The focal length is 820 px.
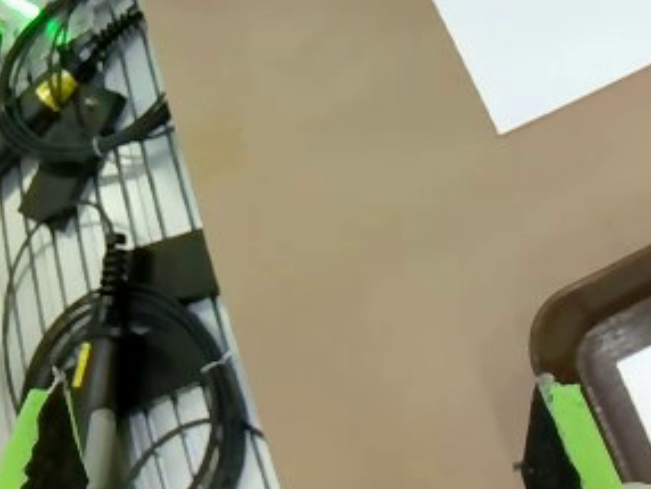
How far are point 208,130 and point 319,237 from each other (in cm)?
12.4

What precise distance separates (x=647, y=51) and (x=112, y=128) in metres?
0.533

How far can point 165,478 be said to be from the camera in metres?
0.665

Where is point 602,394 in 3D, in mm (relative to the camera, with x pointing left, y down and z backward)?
(-144, 81, -412)

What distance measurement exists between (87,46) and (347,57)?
0.405 meters

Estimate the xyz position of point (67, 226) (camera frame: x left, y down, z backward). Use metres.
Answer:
(0.252, -0.015, -0.779)

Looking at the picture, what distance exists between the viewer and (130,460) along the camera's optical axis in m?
0.679

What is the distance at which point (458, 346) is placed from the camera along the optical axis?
458 millimetres

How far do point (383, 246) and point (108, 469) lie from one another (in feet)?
1.060

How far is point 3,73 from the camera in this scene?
0.821m

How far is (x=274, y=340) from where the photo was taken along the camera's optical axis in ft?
1.651

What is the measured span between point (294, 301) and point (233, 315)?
0.042 m

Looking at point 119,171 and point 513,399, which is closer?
point 513,399

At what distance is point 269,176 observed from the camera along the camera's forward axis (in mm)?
540

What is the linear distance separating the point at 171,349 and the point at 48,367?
0.133 metres

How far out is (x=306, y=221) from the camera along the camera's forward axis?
51.9cm

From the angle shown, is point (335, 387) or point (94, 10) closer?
point (335, 387)

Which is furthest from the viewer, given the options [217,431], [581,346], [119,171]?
[119,171]

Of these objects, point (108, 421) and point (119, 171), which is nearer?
point (108, 421)

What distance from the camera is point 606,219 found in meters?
0.446

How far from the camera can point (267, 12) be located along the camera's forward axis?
58.2 cm

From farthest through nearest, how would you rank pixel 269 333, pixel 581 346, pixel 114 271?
pixel 114 271 → pixel 269 333 → pixel 581 346

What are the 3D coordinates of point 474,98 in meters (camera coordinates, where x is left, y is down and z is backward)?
(-0.093, -0.089, -0.499)
